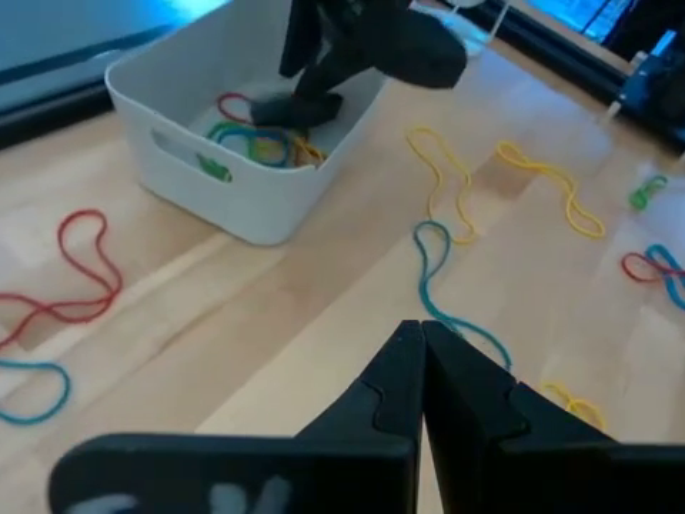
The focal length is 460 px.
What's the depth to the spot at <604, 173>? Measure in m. 0.496 meters
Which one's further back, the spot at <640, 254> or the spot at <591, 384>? the spot at <640, 254>
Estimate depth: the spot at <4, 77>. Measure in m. 0.361 meters
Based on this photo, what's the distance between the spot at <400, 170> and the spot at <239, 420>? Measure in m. 0.258 meters
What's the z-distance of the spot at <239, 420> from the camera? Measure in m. 0.255 meters
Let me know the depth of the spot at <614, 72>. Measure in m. 0.614 meters
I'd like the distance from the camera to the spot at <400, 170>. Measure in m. 0.418 meters
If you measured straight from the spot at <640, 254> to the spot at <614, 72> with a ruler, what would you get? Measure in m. 0.326 meters
